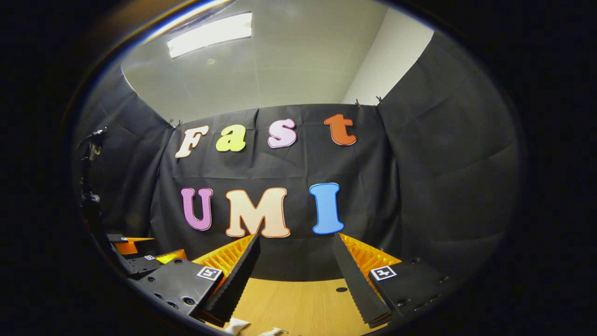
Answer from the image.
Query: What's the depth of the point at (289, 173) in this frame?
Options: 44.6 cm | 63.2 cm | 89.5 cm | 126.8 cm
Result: 89.5 cm
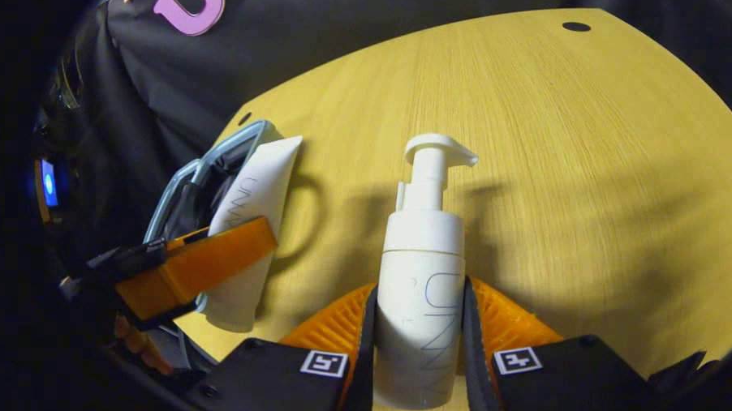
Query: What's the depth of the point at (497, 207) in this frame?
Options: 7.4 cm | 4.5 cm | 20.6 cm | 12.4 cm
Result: 20.6 cm
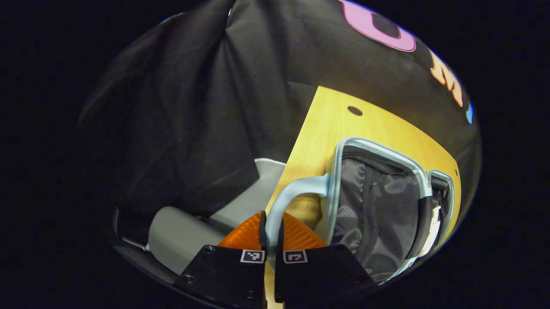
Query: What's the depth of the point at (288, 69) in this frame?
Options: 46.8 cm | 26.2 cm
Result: 46.8 cm
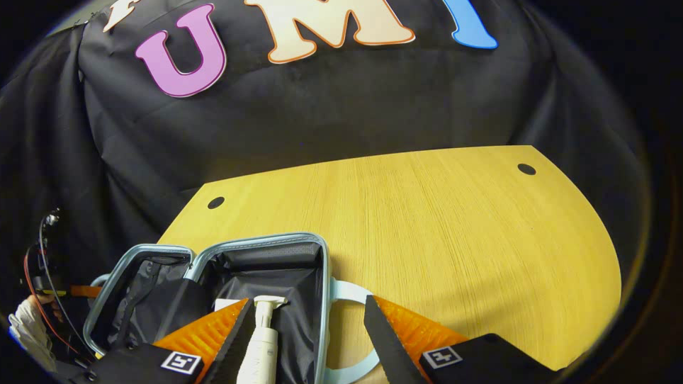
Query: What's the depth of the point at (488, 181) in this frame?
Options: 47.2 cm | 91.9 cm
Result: 47.2 cm
